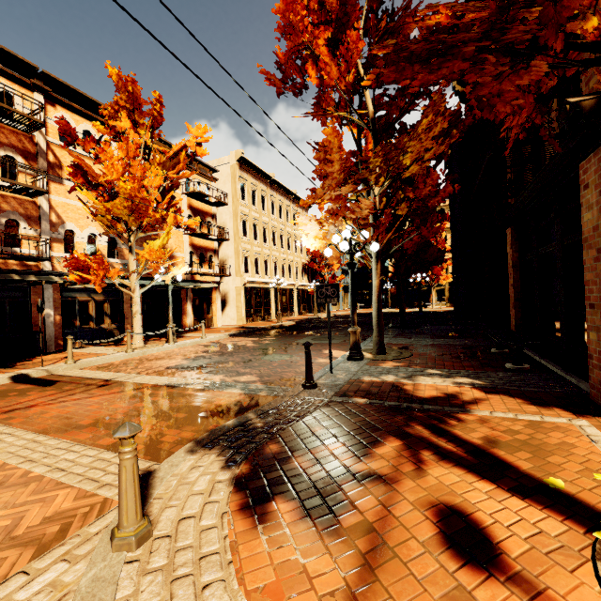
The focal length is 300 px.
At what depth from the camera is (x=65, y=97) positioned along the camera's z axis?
45.1ft

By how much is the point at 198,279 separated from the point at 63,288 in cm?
841

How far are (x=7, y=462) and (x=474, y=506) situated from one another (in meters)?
5.10

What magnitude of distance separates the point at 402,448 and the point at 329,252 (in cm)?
575

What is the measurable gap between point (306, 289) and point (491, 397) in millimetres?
31778

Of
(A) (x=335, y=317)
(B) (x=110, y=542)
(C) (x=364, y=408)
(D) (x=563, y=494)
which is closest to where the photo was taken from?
(B) (x=110, y=542)

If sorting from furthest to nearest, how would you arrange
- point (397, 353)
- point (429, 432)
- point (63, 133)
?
1. point (63, 133)
2. point (397, 353)
3. point (429, 432)

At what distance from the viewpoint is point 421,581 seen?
1840 mm

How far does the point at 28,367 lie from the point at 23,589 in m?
9.90

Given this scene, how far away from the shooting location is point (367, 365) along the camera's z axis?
731 cm

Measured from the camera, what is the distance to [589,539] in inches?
79.2

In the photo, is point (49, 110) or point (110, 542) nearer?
point (110, 542)

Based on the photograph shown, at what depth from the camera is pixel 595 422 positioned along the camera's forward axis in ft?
12.3

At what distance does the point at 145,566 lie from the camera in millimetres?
2041

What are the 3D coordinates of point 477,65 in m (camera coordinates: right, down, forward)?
(1.34, -1.78, 2.28)

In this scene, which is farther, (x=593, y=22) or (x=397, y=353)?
(x=397, y=353)

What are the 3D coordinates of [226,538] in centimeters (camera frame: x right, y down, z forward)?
(-55, 179, 225)

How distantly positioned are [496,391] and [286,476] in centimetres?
404

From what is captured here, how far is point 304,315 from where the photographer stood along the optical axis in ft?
107

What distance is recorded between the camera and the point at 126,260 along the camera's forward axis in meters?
16.1

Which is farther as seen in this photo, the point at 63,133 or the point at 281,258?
the point at 281,258

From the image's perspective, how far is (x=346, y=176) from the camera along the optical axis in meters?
6.89

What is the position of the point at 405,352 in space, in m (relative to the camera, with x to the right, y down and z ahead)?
(3.04, 1.51, 8.73)
